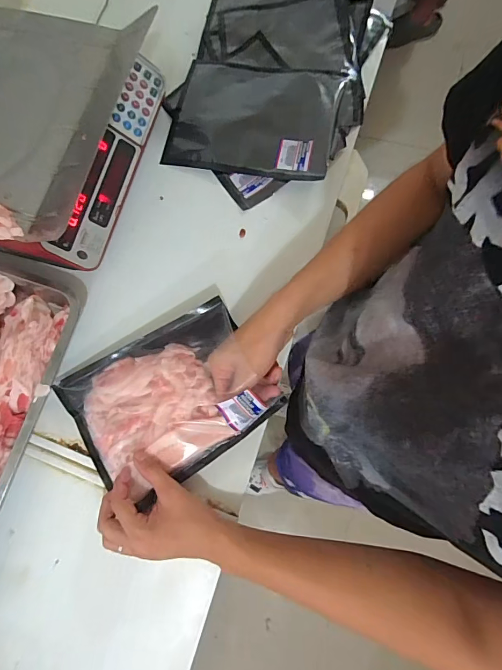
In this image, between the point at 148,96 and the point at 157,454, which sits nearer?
the point at 157,454

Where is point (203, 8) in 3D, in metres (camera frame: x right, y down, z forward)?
(-0.086, -0.560, 0.643)

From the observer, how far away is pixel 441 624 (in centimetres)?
36.7

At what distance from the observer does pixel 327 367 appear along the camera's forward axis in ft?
1.436

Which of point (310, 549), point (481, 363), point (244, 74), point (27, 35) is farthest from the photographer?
point (244, 74)

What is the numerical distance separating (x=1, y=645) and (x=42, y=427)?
24.7cm

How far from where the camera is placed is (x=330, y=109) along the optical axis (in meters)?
0.615

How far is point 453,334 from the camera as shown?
0.995ft

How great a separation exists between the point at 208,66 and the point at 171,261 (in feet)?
1.096

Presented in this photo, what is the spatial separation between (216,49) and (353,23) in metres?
0.216

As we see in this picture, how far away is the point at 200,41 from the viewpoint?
64.2 cm

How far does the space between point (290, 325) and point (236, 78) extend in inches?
16.91

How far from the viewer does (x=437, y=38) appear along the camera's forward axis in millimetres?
1819

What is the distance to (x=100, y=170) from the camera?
52.1 centimetres

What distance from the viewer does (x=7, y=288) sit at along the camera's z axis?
500 millimetres

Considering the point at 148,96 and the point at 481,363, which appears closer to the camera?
the point at 481,363

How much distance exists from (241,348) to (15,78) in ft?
1.562

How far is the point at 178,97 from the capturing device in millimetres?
613

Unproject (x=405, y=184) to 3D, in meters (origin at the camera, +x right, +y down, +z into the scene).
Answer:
(0.165, -0.169, 0.459)

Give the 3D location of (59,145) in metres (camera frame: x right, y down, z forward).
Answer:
(-0.254, -0.249, 0.474)

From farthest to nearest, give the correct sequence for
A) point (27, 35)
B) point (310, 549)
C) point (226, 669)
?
point (226, 669)
point (27, 35)
point (310, 549)

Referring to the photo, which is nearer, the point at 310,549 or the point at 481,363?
the point at 481,363

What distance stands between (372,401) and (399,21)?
193.4 cm
